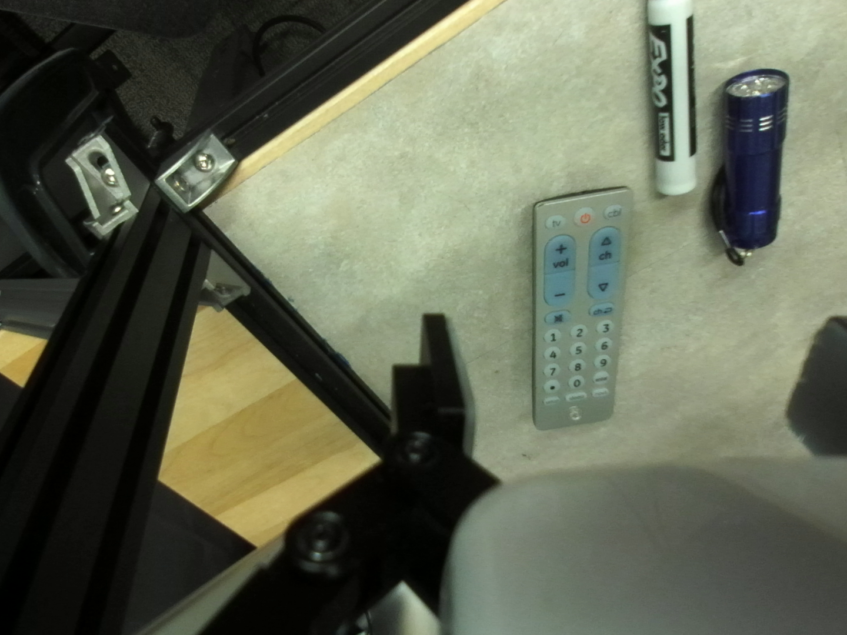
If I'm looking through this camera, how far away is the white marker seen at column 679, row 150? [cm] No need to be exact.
The depth is 29 cm.
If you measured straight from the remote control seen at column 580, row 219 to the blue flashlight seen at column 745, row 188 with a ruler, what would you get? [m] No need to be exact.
Just about 0.08 m.
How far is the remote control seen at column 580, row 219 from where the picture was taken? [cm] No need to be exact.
Looks like 31 cm.
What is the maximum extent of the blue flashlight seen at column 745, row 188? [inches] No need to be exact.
4 in end to end.
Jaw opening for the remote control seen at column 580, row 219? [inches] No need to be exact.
2 in
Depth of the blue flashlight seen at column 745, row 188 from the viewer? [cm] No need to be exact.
The depth is 31 cm.
